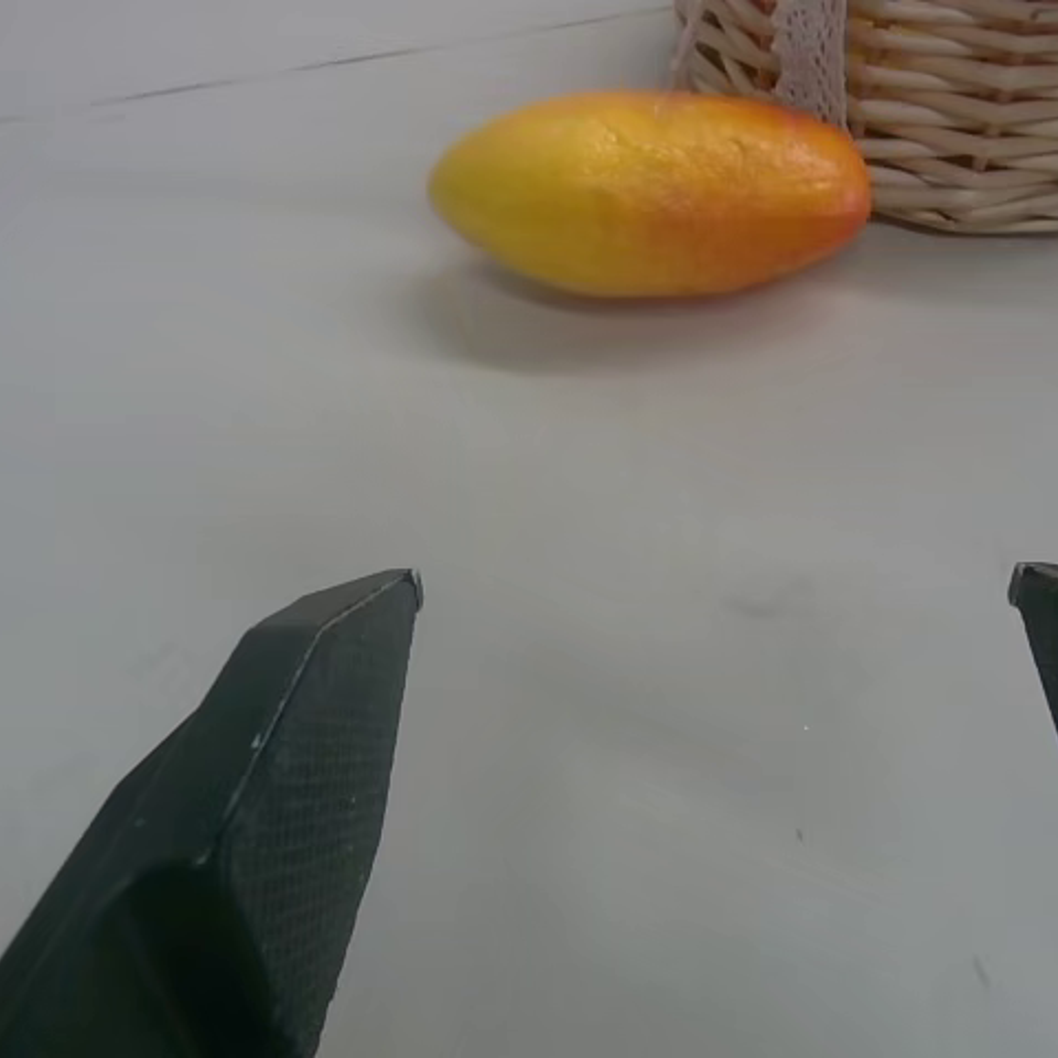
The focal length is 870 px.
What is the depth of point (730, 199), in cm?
20.8
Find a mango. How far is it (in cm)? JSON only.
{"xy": [651, 190], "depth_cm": 20.5}
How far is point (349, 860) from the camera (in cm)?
7.6
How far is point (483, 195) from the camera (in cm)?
21.5
